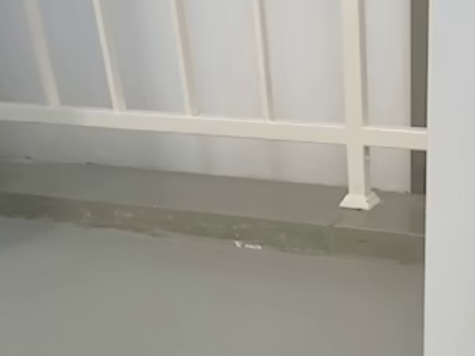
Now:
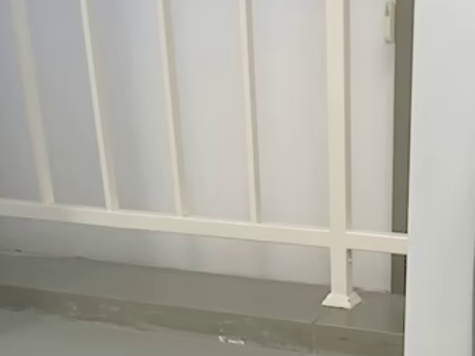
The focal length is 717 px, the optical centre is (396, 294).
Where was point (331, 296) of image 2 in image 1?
[349, 197]
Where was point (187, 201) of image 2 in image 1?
[196, 98]
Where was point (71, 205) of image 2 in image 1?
[77, 107]
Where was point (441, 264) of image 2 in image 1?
[463, 152]
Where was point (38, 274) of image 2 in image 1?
[49, 181]
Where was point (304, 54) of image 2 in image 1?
out of view
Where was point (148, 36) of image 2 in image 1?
out of view
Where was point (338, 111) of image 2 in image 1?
out of view
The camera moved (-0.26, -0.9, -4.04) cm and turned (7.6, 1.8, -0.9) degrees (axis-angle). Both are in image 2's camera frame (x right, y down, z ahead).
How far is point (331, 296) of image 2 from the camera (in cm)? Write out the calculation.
Same point in image 1: (349, 197)
Lens distortion: small
Without the rotation = (349, 197) rotated by (-7.6, -1.8, 0.9) degrees = (328, 292)
Shift in y = 292 − 296 = -4 px, too small to triangulate
Estimated depth ≈ 136.1 cm
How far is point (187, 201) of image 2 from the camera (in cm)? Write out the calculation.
Same point in image 1: (196, 98)
Lens distortion: small
Without the rotation = (196, 98) rotated by (-7.6, -1.8, 0.9) degrees = (180, 193)
Shift in y = 193 − 201 = -8 px, too small to triangulate
Estimated depth ≈ 145.8 cm
